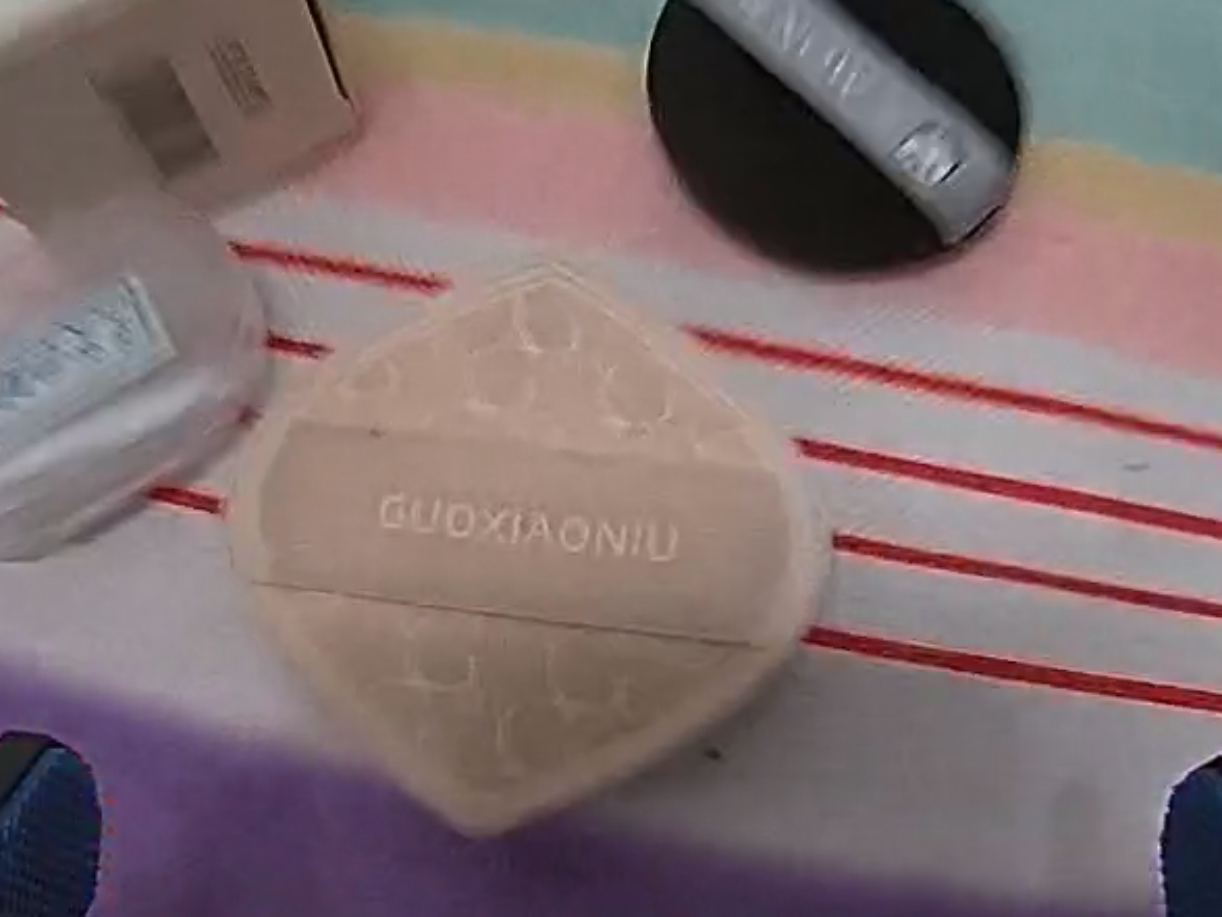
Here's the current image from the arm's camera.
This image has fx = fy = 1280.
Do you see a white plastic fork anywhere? No.
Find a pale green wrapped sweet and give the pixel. Not visible.
